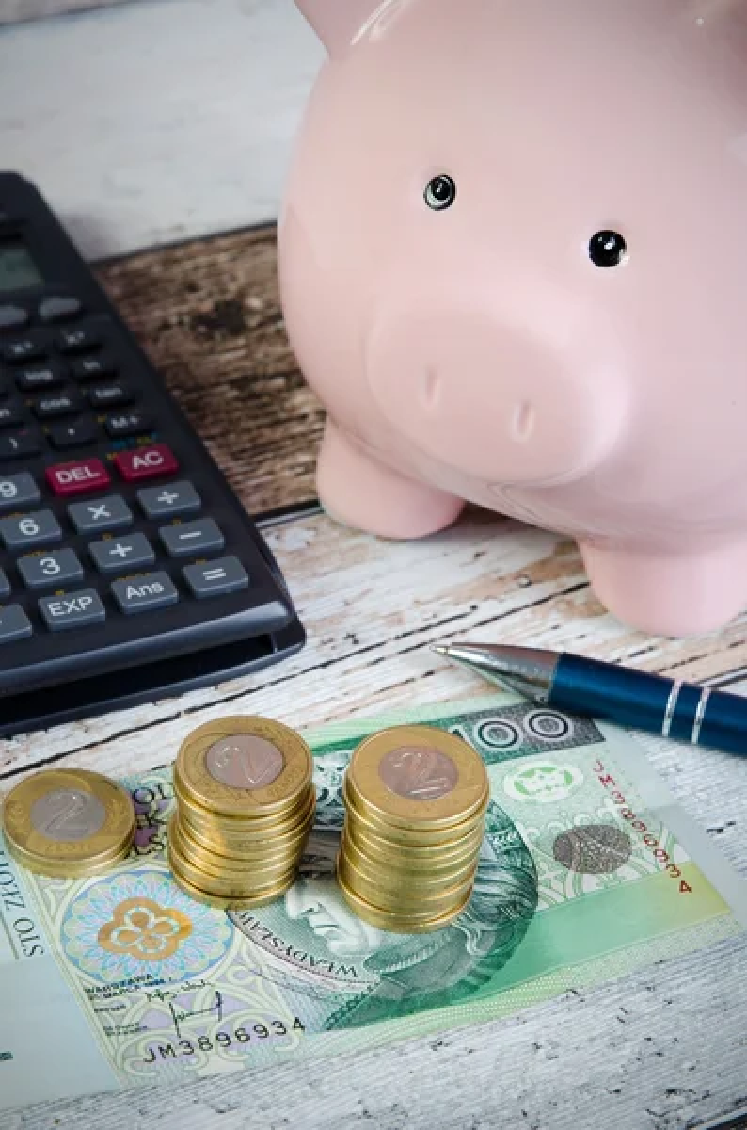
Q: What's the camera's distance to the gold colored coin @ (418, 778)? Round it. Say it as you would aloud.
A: Forty-one centimetres
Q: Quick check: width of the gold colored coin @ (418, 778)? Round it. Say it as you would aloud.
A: Two centimetres
